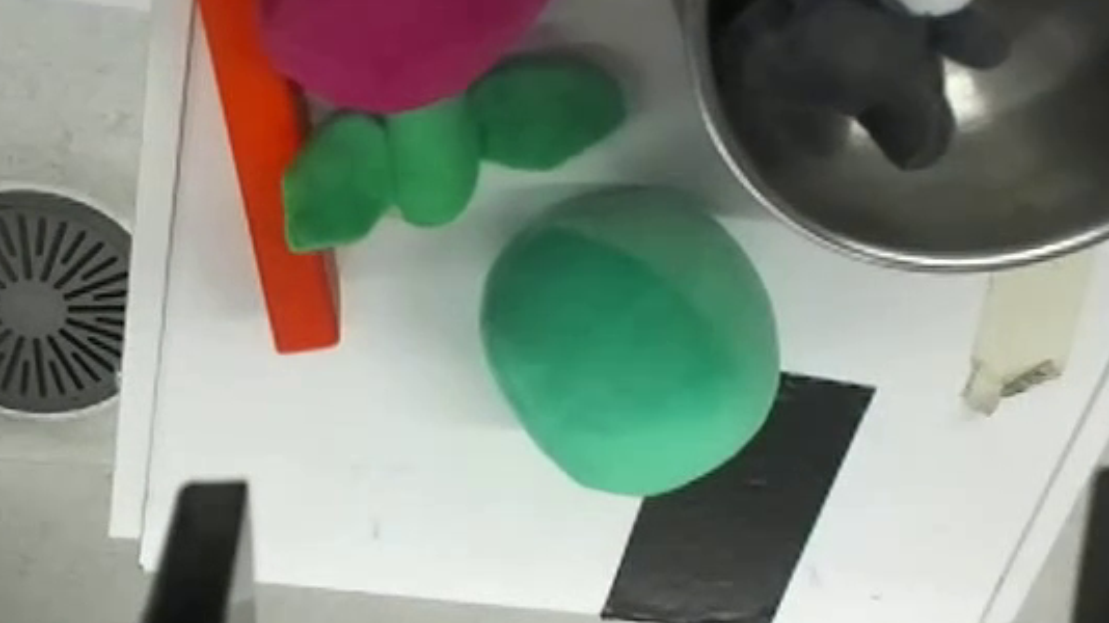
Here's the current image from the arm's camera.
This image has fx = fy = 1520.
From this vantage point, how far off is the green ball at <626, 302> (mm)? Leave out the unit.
318
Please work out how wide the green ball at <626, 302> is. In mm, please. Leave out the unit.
58
